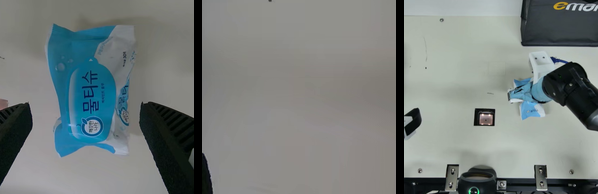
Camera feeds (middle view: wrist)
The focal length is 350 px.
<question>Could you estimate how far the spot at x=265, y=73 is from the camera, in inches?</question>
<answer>13.9 in from the camera.</answer>
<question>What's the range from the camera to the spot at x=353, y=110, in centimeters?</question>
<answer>Maybe 34.4 cm.</answer>
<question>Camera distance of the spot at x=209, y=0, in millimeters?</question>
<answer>That's 376 mm.</answer>
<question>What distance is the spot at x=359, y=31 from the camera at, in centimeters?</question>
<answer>Approximately 37.4 cm.</answer>
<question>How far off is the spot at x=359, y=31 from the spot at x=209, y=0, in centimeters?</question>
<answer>Approximately 15.4 cm.</answer>
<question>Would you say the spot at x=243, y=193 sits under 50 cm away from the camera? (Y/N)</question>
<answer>Y</answer>
